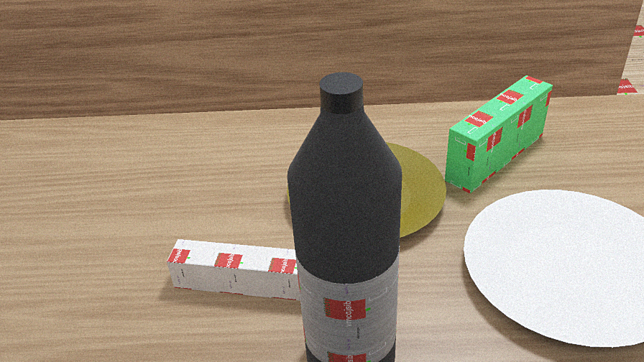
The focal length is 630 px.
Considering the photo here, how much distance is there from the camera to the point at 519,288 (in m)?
0.680

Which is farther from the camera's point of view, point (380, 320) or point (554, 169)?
point (554, 169)

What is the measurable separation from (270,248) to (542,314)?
292 mm

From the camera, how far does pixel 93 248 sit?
76.7 cm

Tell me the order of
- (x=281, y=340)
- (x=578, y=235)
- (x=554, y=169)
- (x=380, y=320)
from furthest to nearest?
(x=554, y=169)
(x=578, y=235)
(x=281, y=340)
(x=380, y=320)

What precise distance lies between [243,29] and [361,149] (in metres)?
0.748

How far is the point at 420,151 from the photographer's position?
0.886 meters

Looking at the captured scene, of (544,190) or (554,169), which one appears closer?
(544,190)

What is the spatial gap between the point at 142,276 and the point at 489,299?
1.269 feet

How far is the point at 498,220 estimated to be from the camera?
748 mm

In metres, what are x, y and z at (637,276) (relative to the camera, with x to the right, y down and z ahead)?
(0.342, 0.104, 0.683)

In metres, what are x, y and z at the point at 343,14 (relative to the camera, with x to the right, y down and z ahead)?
(0.039, -0.293, 1.110)

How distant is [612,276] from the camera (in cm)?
68.6

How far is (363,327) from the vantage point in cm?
53.4

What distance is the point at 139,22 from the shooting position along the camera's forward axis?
1.120 metres

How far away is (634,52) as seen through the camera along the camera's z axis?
2320mm

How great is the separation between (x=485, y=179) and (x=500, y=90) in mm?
437

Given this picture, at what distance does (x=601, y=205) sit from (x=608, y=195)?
50 millimetres

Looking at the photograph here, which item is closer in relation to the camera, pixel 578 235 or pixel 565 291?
pixel 565 291

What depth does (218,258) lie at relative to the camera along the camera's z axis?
2.239ft

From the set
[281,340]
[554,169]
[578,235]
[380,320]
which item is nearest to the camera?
[380,320]

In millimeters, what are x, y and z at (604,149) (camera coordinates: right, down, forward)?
(389, -44, 870)

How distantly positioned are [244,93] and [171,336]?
645 mm
